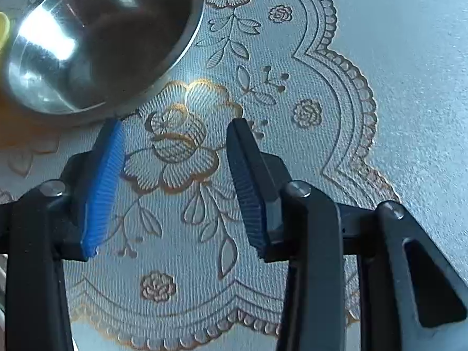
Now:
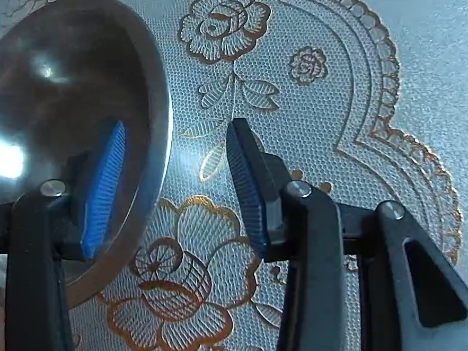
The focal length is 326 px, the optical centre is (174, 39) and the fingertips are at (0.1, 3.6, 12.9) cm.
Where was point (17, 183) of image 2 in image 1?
[65, 69]
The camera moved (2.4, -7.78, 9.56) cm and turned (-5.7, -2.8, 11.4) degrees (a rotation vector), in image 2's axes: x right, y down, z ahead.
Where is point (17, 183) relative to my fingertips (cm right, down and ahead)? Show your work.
Match in image 1: (65, 69)
Lens distortion: too large to triangulate
Estimated depth ≈ 18.4 cm
Right of the camera ≈ -10.5 cm
Down from the camera ≈ 9.5 cm
Offset = (right, down, depth) - fingertips = (-10.5, 9.5, 18.4) - (0.1, 3.6, 12.9) = (-10.6, 5.9, 5.5) cm
Would closing now pinch that exact spot? no
